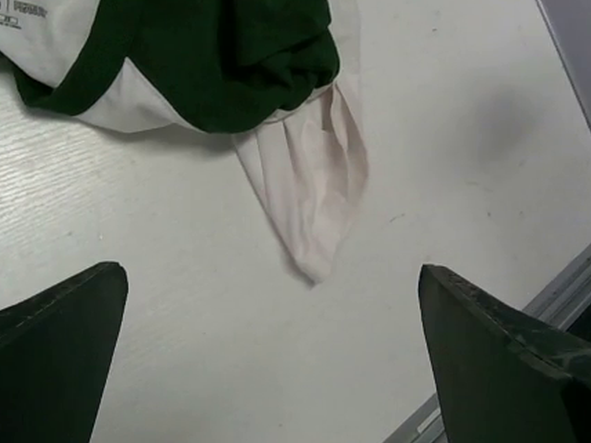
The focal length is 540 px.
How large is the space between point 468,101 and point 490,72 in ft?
0.18

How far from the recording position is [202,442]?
37.6 centimetres

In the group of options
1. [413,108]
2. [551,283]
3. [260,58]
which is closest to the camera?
[260,58]

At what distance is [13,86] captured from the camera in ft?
1.12

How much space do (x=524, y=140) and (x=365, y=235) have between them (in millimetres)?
256

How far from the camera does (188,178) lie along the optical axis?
39.5 cm

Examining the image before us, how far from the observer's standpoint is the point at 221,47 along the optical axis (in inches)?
13.87

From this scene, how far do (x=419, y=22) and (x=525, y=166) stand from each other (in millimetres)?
198

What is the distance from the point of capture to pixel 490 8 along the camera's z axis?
1.987 feet

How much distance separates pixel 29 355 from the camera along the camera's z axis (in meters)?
0.10

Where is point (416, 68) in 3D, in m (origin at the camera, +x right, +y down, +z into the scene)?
(0.118, -0.150, 0.531)

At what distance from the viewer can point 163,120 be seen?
1.162 ft

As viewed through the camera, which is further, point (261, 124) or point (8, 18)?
point (261, 124)

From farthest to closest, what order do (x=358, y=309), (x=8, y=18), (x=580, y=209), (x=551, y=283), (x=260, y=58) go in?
1. (x=580, y=209)
2. (x=551, y=283)
3. (x=358, y=309)
4. (x=260, y=58)
5. (x=8, y=18)

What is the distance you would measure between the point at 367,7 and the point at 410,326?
11.75 inches

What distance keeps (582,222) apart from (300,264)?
396 millimetres

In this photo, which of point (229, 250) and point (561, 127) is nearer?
point (229, 250)

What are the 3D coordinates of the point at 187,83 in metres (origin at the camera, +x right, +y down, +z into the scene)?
(-0.068, -0.086, 0.338)

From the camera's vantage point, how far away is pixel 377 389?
1.504 ft

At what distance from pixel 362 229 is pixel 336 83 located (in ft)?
0.41

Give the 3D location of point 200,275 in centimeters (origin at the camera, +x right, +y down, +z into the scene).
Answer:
(-6.8, 3.9, 39.0)

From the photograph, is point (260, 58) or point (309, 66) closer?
point (260, 58)

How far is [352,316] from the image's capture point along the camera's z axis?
45.4cm
